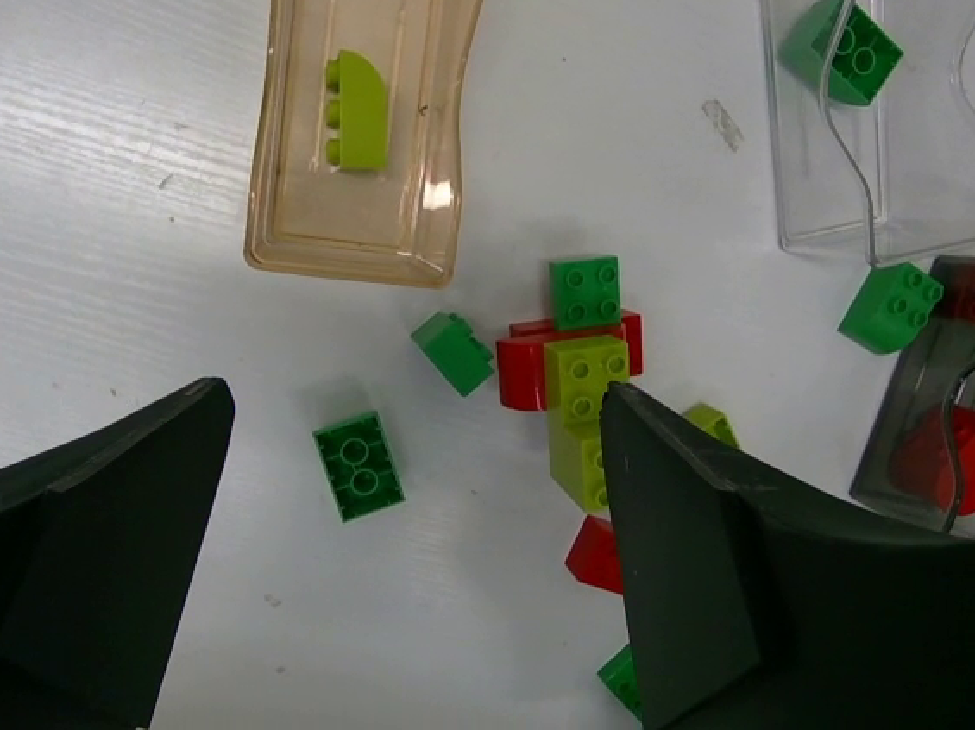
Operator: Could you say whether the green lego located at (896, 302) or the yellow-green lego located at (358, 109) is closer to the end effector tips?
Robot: the yellow-green lego
